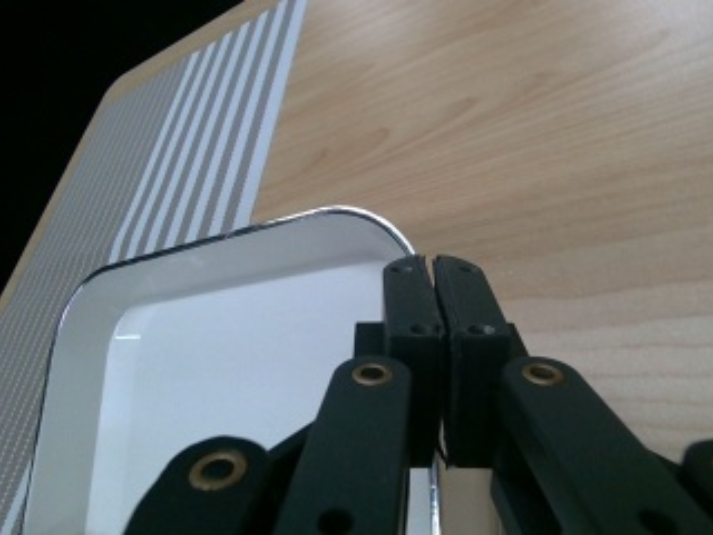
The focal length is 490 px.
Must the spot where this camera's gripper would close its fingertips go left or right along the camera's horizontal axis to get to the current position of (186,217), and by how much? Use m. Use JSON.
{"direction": "left", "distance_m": 0.133}

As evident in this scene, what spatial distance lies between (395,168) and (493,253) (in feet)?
0.259

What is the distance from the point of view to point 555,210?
0.183 m

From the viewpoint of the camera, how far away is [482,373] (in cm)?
7.5

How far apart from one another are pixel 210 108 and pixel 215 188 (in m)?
0.102

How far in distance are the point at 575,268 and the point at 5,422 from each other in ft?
1.269

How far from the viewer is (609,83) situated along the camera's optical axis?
7.67 inches

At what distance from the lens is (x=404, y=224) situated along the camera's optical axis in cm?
22.4

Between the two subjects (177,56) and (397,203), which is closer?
(397,203)

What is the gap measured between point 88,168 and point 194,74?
148mm

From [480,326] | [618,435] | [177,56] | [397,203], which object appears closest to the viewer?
[618,435]

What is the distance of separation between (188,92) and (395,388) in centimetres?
44.4

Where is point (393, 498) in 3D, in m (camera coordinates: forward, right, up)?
(0.049, 0.004, -0.024)

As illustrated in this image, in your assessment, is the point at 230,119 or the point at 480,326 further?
the point at 230,119

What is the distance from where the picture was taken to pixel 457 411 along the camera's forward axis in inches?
3.01

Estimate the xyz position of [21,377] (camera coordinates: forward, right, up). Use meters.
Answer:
(0.369, -0.244, -0.081)

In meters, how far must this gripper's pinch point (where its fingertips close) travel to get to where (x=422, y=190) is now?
0.124

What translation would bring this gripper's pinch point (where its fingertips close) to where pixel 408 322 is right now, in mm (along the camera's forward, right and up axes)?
(-31, -8, -3)

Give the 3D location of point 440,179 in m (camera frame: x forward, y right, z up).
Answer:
(0.224, 0.039, 0.041)

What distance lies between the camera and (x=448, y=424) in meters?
0.078

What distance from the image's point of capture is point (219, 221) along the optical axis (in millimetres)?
315

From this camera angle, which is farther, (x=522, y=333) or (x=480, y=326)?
(x=522, y=333)

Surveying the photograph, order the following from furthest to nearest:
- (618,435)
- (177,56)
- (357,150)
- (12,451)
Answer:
(177,56), (12,451), (357,150), (618,435)

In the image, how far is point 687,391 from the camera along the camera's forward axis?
0.435ft

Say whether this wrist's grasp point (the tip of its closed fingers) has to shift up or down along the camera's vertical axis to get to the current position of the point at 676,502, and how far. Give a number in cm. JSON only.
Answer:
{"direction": "down", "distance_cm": 1.7}

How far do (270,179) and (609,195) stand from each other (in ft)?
0.651

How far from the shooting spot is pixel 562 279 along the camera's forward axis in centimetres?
16.9
